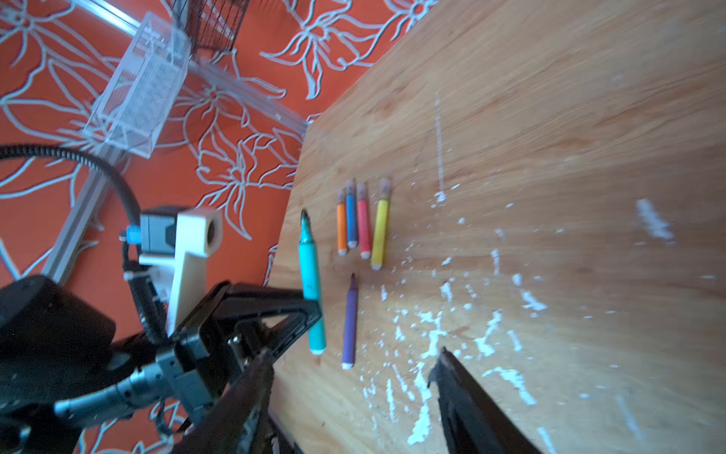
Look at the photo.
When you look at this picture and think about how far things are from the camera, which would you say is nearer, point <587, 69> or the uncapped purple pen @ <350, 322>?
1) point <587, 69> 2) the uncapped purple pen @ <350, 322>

1

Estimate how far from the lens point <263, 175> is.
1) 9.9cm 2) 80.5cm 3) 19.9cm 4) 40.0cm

2

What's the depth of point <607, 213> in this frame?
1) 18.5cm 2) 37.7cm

1

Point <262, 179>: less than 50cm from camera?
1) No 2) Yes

1

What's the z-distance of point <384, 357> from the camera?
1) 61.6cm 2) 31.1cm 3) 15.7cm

2

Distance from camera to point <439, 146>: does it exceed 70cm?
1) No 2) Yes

1

